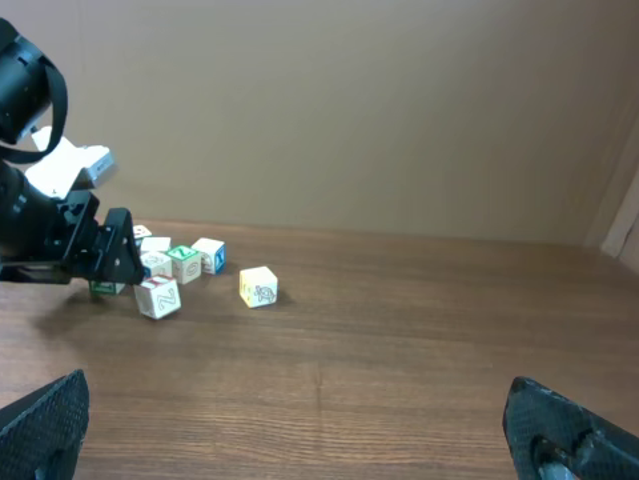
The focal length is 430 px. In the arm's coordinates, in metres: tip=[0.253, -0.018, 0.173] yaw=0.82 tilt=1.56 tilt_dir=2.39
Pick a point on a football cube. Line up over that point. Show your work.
Football cube: at (211, 247)
Going straight down, the gripper lands: below the image
Offset right in the image ≈ -0.084 m
Offset up in the image ≈ 0.370 m
Image right, in the arm's axes = (cos(yaw), sin(yaw)) = (cos(0.82), sin(0.82)) = (0.682, 0.731)
Image up, in the arm's axes = (-sin(yaw), cos(yaw)) = (-0.731, 0.682)
Move = offset right * image right + offset up * image up = -0.084 * (0.682, 0.731) + 0.370 * (-0.731, 0.682) = (-0.328, 0.191) m
Target = tip + move = (0.253, -0.018) + (-0.328, 0.191) = (-0.075, 0.173) m
Length of the move = sqrt((-0.328)^2 + 0.191^2) = 0.380 m
Already lined up (within 0.02 m)? 0.380 >= 0.02, so no
